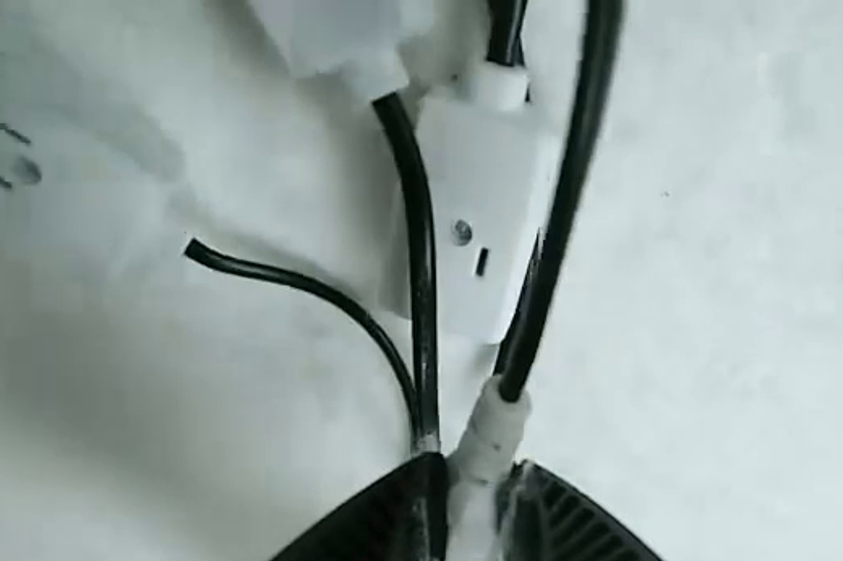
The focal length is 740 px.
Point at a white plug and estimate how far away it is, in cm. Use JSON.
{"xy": [488, 149], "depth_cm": 13.9}
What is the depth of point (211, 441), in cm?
21.2
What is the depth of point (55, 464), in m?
0.221
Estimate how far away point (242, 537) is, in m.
0.234
